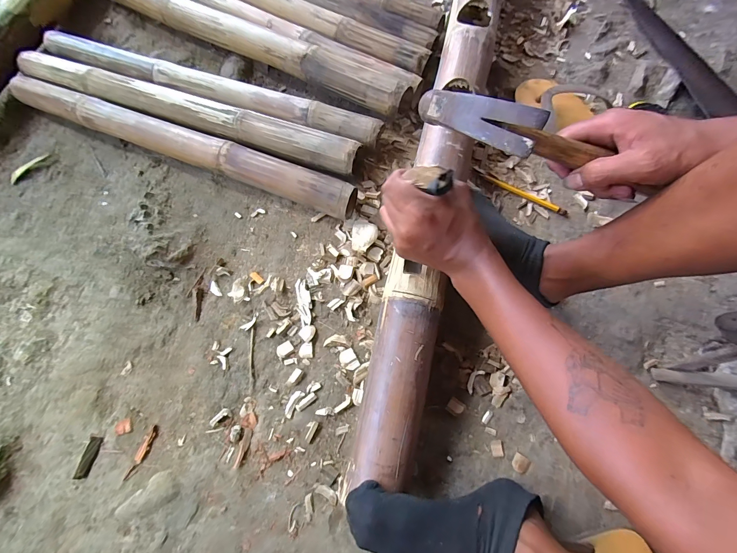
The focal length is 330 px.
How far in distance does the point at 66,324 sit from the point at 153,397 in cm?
18.4

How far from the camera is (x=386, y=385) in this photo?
39.1 centimetres

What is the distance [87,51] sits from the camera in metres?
0.590

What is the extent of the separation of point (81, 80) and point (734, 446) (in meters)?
1.129

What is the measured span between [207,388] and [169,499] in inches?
5.48

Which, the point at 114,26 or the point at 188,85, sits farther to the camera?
the point at 114,26

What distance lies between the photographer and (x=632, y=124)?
0.274 m

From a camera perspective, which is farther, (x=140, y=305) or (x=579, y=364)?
(x=140, y=305)

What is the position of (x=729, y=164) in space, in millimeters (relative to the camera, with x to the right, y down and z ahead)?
(246, -76, 226)

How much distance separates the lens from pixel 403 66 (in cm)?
55.1

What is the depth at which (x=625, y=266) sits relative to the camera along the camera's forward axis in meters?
0.319

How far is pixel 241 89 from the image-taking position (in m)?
0.541

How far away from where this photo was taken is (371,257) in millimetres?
501

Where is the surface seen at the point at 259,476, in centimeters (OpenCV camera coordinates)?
(-14.6, 26.7, 44.2)

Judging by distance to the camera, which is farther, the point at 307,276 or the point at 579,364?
the point at 307,276

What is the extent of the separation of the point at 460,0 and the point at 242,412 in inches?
28.64

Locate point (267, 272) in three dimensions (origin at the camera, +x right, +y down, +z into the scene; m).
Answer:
(-0.156, -0.006, 0.511)

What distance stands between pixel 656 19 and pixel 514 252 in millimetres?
624

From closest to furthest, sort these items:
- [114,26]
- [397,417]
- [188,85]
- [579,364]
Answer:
[579,364], [397,417], [188,85], [114,26]

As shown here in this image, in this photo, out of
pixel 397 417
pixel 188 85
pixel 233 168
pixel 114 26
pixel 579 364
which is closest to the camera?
pixel 579 364

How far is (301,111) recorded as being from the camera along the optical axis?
0.522 meters

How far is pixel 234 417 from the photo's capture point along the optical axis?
0.474 meters

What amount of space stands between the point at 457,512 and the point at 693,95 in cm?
75.6
